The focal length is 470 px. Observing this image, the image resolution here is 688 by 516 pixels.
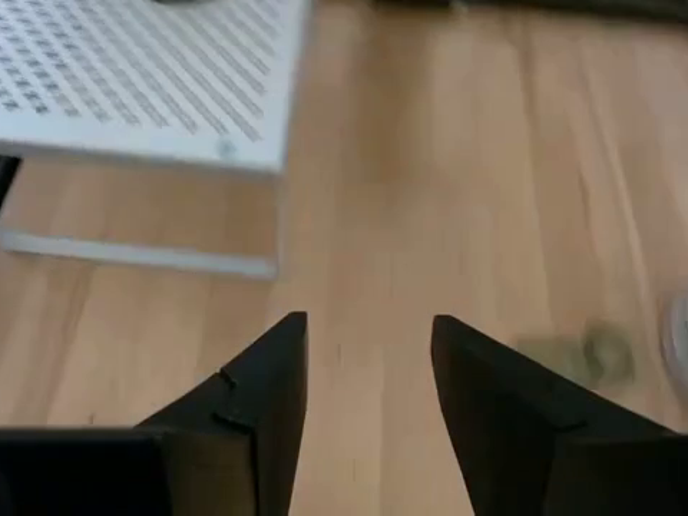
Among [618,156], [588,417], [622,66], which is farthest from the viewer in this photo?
[622,66]

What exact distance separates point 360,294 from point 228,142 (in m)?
0.18

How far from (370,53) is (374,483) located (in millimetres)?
414

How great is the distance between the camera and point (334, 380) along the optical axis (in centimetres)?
34.8

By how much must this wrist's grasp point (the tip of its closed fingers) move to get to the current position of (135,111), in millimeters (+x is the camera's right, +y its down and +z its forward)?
(-120, -97, 137)

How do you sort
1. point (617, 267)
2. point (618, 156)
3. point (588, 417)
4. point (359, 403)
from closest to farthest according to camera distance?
point (588, 417) → point (359, 403) → point (617, 267) → point (618, 156)

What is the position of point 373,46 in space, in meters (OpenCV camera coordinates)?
(0.032, -0.229, 0.502)

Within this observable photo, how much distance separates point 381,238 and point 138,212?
210 mm

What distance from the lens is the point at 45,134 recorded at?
0.23m

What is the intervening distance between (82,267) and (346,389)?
0.758 ft

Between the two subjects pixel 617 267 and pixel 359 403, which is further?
pixel 617 267

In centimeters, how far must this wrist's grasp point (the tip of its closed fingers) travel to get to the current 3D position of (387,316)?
26.8

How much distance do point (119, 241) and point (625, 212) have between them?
456 millimetres

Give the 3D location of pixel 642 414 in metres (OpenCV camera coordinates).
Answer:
(0.230, 0.121, 0.361)

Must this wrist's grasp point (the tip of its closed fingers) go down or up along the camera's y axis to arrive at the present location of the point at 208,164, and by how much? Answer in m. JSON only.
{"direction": "up", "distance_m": 0.067}

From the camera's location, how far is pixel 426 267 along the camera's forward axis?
396 mm

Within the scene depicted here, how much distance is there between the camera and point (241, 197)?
1.336 ft

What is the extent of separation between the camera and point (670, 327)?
0.38 m

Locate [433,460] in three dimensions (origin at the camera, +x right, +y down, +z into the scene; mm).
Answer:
(64, 144, 332)

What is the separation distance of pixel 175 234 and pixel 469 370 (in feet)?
1.13

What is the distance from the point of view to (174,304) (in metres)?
0.36

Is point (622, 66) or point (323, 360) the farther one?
point (622, 66)

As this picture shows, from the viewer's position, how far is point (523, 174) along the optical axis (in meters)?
0.45

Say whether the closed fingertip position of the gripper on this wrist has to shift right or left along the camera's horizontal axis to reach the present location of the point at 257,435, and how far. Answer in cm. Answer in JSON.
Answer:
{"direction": "left", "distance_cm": 1.9}

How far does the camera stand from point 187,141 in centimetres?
24.1

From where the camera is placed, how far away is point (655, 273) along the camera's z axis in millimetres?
416

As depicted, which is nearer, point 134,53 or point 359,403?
point 134,53
